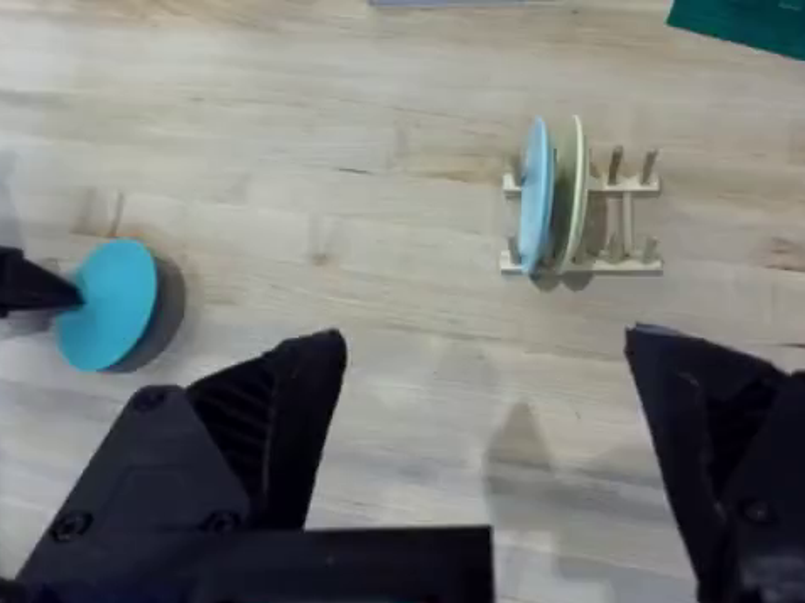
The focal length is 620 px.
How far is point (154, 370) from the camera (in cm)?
52.0
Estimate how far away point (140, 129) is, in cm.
58.4
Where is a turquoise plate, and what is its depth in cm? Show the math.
Location: (108, 304)
Endpoints: (82, 369), (135, 242)
Size in pixels = √((135 - 82)² + (369 - 242)²) = 138 px
Actual size ≈ 11.5 cm
Distance from the camera = focal length · actual size / size in pixels = 620 · 11.5 / 138 = 51.7 cm
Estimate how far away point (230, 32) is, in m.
0.600
